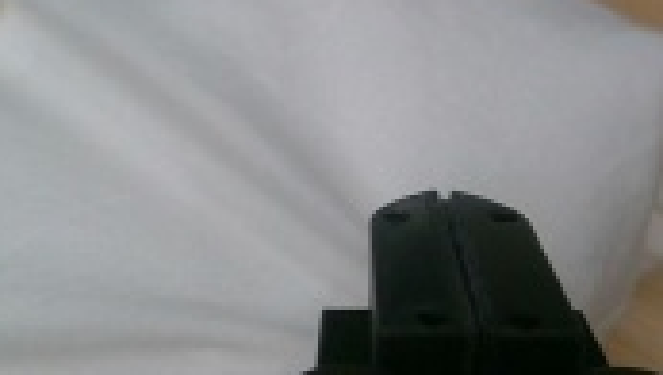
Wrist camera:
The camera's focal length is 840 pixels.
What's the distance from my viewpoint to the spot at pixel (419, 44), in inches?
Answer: approximately 6.8 inches
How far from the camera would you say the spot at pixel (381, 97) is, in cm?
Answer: approximately 16.9 centimetres
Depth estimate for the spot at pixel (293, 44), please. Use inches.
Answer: approximately 6.9 inches
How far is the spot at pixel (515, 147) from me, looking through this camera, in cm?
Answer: approximately 16.1 centimetres
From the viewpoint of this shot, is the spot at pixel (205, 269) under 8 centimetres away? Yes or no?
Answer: no
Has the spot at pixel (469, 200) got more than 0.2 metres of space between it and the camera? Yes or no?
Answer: no
